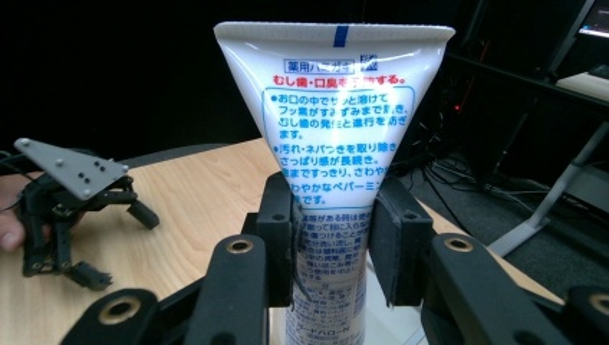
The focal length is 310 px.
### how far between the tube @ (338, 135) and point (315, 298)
approximately 49 millimetres

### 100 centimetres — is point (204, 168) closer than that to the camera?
yes

